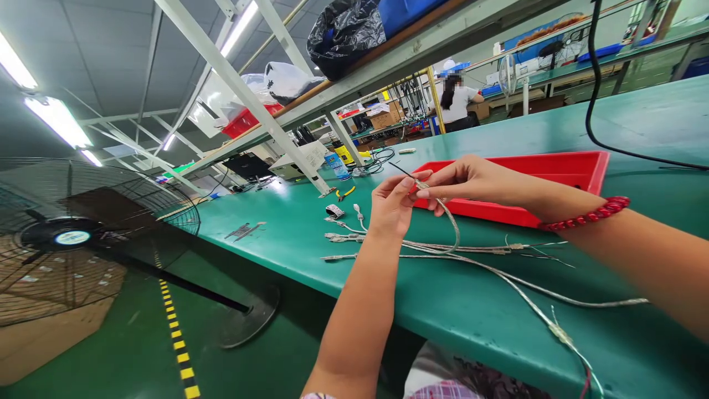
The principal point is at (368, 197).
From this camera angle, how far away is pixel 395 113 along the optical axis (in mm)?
3004

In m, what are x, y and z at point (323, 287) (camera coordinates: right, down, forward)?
(-0.087, 0.233, 0.338)

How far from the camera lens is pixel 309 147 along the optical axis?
1.401m

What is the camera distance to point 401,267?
12.16 inches

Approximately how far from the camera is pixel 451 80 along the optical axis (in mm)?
2020

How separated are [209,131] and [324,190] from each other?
1361 millimetres

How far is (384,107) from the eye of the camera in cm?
288.1

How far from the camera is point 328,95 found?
46.9 centimetres

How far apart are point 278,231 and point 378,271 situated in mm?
515

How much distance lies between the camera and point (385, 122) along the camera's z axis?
9.968ft

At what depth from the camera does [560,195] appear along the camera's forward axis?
0.499 feet

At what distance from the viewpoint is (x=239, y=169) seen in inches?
77.77

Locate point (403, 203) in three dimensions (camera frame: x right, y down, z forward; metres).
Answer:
(0.053, 0.013, 0.261)

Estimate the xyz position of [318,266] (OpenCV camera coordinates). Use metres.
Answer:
(-0.112, 0.206, 0.391)

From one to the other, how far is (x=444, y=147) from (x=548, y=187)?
1263 millimetres
